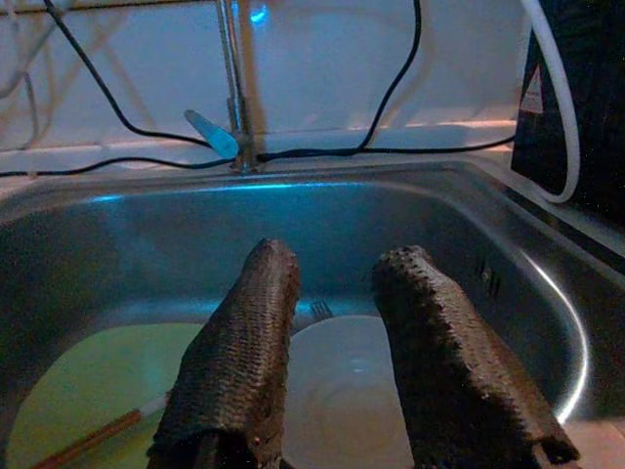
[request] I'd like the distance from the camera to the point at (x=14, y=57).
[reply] 18.8 inches.
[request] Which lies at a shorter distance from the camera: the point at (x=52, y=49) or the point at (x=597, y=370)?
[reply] The point at (x=597, y=370).
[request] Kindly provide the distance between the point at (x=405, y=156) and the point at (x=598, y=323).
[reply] 13.3 inches.
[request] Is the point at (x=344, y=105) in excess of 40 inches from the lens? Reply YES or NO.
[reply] NO.
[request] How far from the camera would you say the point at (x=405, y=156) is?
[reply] 19.5 inches.
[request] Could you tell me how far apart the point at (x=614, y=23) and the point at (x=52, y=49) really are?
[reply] 22.3 inches.
